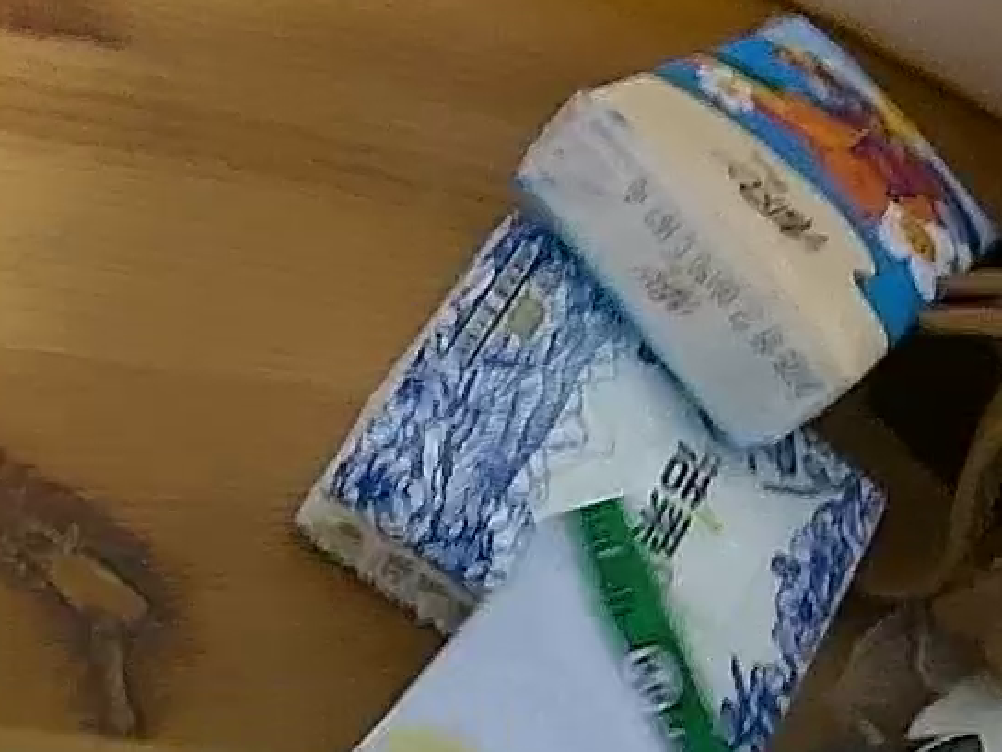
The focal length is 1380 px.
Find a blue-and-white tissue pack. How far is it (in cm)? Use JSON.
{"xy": [527, 406], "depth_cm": 16.5}
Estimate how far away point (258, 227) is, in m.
0.184
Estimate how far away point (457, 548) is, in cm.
16.0
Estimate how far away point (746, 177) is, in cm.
16.1
